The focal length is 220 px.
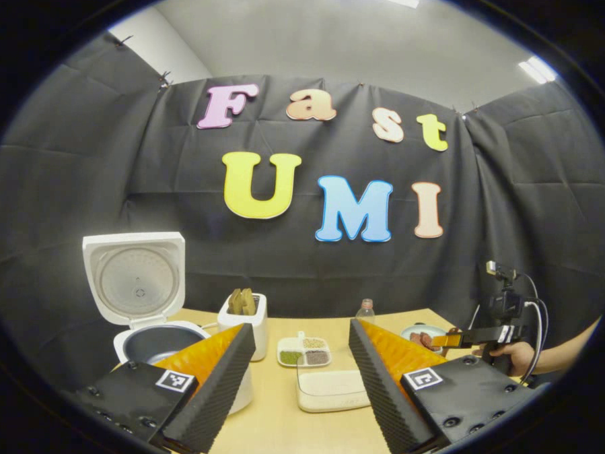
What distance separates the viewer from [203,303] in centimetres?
95.4

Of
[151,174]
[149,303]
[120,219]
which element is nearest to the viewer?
[149,303]

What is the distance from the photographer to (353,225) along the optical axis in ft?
3.338

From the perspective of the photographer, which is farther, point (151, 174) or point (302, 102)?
point (302, 102)

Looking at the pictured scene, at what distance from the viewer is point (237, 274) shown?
3.209 ft

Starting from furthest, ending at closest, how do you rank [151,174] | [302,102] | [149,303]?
1. [302,102]
2. [151,174]
3. [149,303]

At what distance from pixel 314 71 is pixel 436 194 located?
5.565 ft

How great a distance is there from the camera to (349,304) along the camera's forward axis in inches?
40.36

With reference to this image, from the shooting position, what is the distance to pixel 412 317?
90.8cm

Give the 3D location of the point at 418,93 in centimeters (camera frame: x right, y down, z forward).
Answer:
(83.6, -108.7, 108.1)

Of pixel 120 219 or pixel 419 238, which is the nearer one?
pixel 120 219

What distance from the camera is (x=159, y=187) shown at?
2.958 feet

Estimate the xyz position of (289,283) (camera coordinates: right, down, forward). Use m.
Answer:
(-0.064, 0.312, 1.002)

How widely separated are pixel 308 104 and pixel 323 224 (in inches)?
29.84

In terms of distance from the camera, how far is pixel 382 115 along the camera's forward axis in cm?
102.1

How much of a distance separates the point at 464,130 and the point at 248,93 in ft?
4.589

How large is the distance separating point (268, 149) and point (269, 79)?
0.572 meters

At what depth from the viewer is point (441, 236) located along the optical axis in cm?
103.8

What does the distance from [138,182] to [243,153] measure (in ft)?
1.962

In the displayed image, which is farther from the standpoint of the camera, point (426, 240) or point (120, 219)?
point (426, 240)

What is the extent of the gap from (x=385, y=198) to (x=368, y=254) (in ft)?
1.099

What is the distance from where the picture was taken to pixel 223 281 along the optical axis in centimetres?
96.9

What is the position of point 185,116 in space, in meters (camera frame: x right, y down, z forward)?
(-0.657, -0.719, 0.933)
